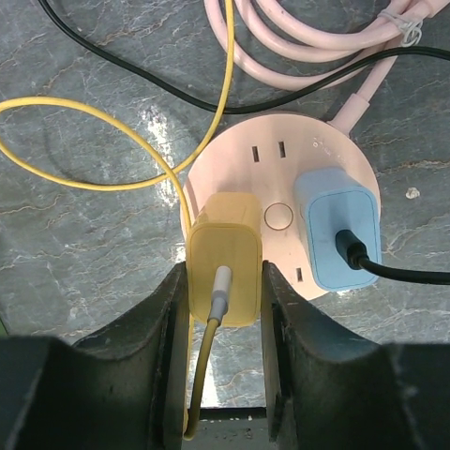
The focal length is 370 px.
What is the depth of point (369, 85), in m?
0.18
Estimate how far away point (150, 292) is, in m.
0.24
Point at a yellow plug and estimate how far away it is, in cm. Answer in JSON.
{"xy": [224, 236], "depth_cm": 12.8}
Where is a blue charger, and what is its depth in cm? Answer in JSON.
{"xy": [335, 203], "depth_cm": 13.7}
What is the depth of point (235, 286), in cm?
13.5
